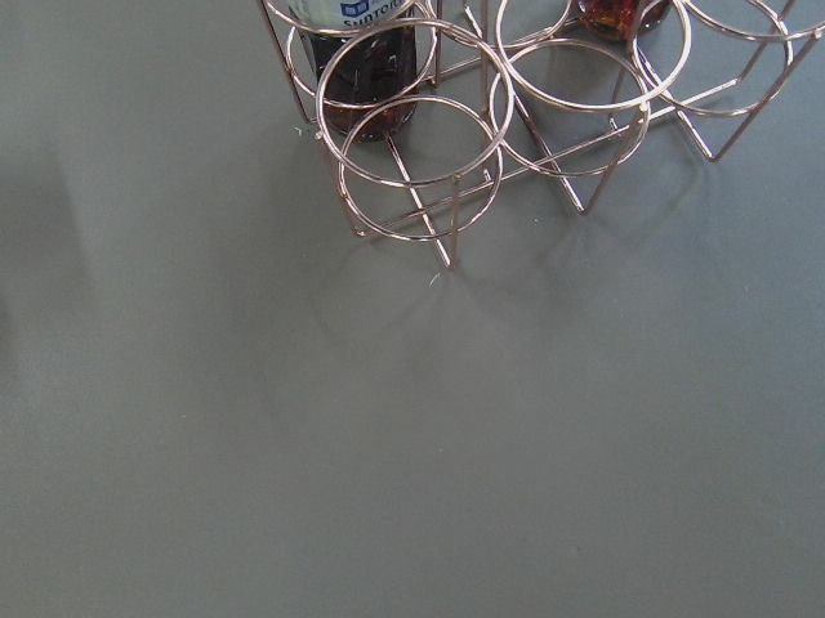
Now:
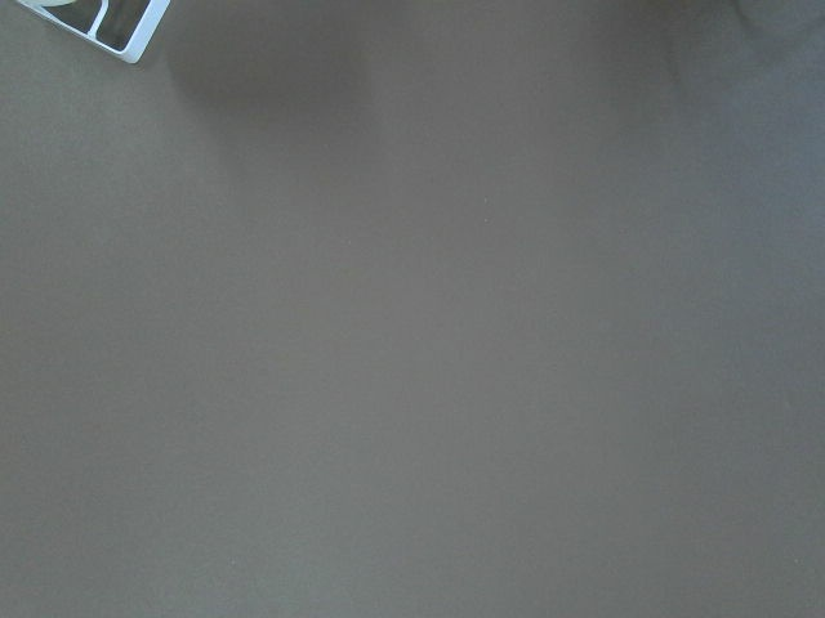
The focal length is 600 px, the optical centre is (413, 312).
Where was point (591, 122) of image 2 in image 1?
[187, 451]
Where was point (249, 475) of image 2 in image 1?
out of view
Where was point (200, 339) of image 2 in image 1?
out of view
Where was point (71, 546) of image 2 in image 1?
out of view
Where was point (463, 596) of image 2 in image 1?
out of view
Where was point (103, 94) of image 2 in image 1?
out of view
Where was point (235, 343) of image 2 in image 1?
out of view
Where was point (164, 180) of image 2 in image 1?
out of view
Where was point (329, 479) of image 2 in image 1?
out of view
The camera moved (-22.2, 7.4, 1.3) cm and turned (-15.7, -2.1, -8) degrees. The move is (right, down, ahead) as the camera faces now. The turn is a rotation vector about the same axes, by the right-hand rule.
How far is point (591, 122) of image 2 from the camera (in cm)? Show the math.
Same point in image 1: (187, 451)
Lens distortion: small
With the camera's turn undone = (187, 451) rotated by (15.7, 2.1, 8) degrees = (210, 254)
Parallax in x = 210 - 591 = -381 px
Pixels from centre = 210 - 413 = -203 px
Depth = (focal length · move right - pixels from centre · move ahead) / parallax = (600 · (-22.2) - (-203) · 1.3) / (-381) = (-13320 - (-263.9)) / (-381) = -13056.1 / (-381) = 34.3 cm
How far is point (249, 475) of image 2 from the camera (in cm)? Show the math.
Same point in image 1: out of view, so can't triangulate
Depth by eye ≈ 35.4 cm
